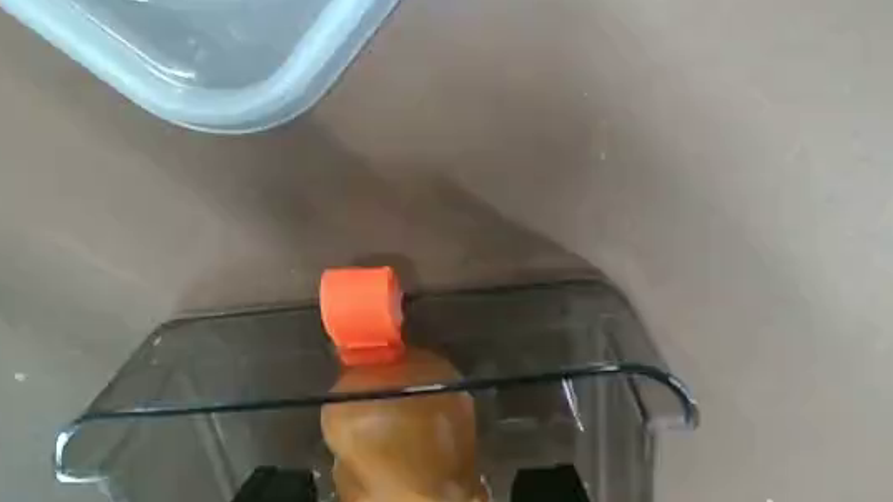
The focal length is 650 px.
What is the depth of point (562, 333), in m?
0.146
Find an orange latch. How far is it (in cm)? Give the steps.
Pixel: (361, 306)
Endpoints: (361, 268), (361, 364)
Size in the image = 364 - 268 = 96 px
Actual size: about 2.1 cm
Depth = focal length * actual size / size in the image = 650 * 2.1 / 96 = 14.2 cm
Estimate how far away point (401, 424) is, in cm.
14.0
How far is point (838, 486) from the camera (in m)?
0.197
